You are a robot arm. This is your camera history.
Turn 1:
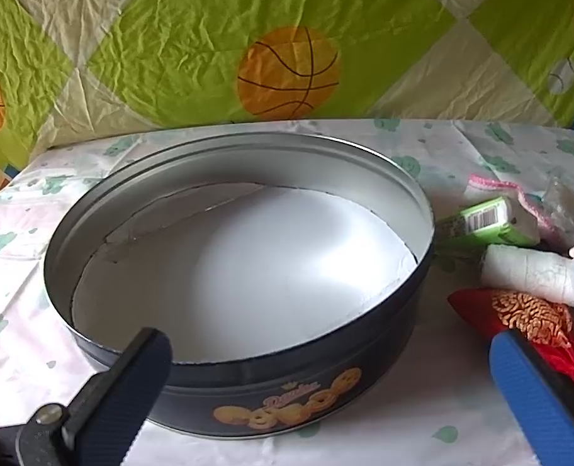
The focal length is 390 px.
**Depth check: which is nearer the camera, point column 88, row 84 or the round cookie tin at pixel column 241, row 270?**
round cookie tin at pixel column 241, row 270

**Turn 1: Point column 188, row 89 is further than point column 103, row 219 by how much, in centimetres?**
20.6

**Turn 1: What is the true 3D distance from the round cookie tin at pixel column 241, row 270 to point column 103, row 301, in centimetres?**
11.1

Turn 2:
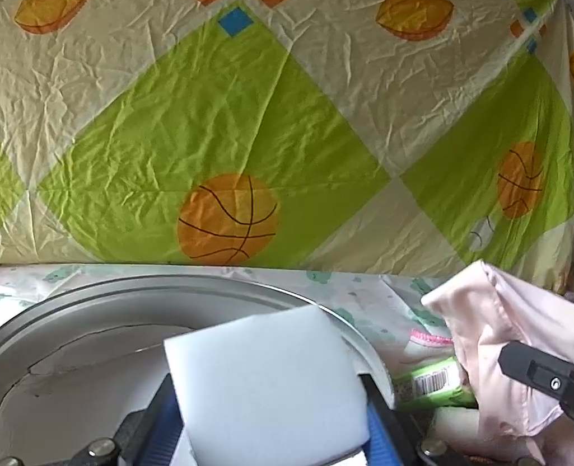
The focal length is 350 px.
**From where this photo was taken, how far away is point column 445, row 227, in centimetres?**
57.3

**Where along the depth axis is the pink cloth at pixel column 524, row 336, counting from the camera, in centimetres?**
13.5

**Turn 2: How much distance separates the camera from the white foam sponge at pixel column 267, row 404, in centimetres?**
8.8

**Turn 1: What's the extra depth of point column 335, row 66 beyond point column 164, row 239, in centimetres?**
17.0

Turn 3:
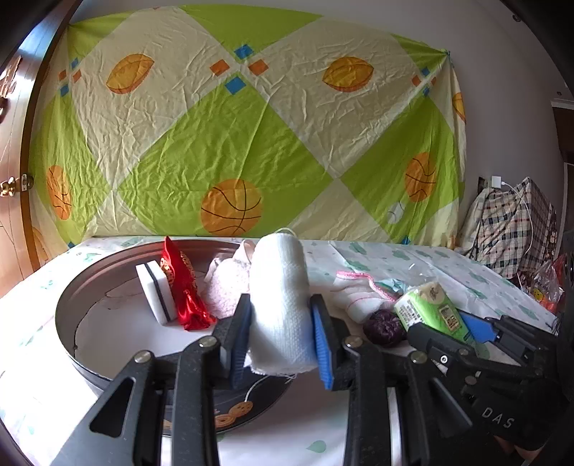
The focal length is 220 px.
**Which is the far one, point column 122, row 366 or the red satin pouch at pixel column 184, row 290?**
red satin pouch at pixel column 184, row 290

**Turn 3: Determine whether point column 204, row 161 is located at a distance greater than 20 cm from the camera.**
yes

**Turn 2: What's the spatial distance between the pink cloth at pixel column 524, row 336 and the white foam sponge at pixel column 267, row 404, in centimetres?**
13.4

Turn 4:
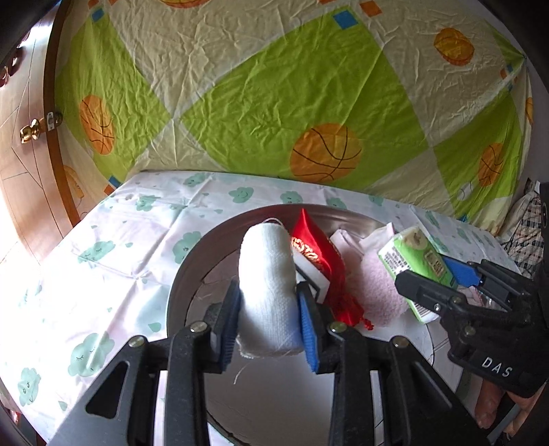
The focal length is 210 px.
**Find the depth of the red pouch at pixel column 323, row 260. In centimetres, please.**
18.1

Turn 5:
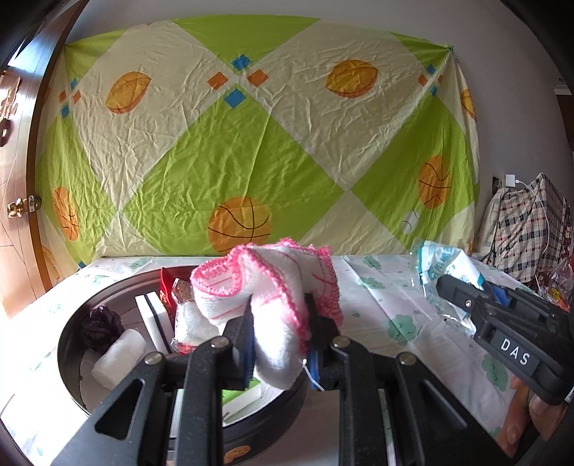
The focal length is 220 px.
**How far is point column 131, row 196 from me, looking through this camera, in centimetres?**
43.6

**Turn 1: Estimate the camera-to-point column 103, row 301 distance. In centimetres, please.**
26.8

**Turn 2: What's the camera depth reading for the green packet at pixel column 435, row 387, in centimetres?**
18.4

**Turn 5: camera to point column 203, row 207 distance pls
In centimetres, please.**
46.5

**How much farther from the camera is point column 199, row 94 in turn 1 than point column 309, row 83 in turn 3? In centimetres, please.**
11.3

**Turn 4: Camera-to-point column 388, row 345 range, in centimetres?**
6.7

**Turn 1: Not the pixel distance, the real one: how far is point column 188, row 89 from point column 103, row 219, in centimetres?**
28.4

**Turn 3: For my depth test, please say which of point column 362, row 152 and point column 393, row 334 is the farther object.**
point column 362, row 152

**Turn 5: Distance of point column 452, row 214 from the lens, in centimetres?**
53.1

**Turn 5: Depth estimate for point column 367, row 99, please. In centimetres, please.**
41.4

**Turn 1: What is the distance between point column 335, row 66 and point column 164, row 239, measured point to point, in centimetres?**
34.1

